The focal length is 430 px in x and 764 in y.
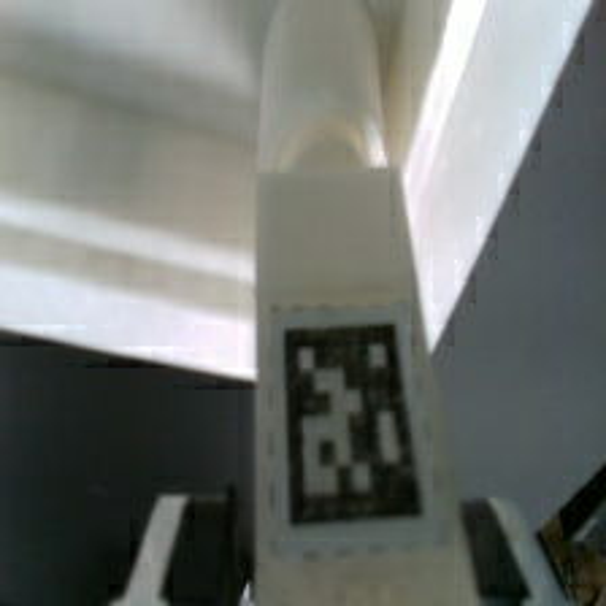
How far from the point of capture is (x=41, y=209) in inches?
4.44

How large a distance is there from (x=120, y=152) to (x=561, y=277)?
159mm

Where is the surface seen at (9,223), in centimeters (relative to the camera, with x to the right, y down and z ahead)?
(-7.9, -1.1, 11.4)

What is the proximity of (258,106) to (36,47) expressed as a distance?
0.062 meters

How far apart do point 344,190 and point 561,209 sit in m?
0.108

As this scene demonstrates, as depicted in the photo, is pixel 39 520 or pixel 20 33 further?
pixel 39 520

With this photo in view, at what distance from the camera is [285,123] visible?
97mm

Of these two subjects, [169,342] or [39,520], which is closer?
[169,342]

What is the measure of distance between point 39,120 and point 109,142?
0.019m

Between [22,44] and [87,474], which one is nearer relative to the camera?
[22,44]

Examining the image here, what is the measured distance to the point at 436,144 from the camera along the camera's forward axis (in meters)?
0.100

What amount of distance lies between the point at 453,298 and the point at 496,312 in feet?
0.198

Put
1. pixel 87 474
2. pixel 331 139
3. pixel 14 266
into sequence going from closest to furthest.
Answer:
pixel 331 139 → pixel 14 266 → pixel 87 474

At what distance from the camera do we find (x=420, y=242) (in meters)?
0.116

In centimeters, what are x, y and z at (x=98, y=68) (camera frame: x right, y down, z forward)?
(-6.0, -3.7, 12.3)

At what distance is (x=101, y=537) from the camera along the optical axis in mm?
292

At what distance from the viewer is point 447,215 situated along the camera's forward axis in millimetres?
111

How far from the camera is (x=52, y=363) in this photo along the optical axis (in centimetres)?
19.6

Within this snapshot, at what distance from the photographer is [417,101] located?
0.098 m

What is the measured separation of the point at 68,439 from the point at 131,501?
0.162ft

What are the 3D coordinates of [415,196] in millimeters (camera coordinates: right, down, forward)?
(27, -15, 108)

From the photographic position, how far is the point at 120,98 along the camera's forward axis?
0.128 m

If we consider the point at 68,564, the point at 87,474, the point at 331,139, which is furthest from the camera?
the point at 68,564
